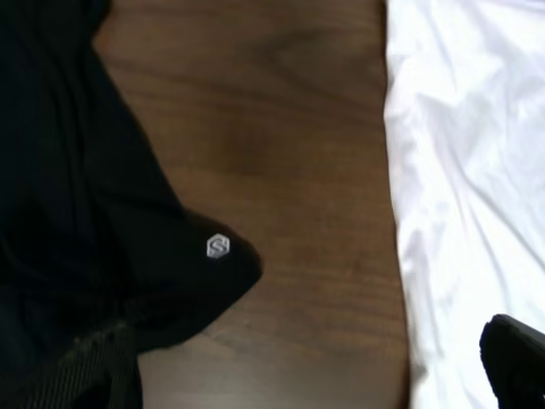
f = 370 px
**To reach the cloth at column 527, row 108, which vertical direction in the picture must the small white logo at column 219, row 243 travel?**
up

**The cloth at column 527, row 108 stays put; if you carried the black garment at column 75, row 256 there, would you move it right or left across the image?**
right

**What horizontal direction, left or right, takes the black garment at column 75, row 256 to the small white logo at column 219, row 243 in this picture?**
right

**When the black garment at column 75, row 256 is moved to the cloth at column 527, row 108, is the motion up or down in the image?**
up

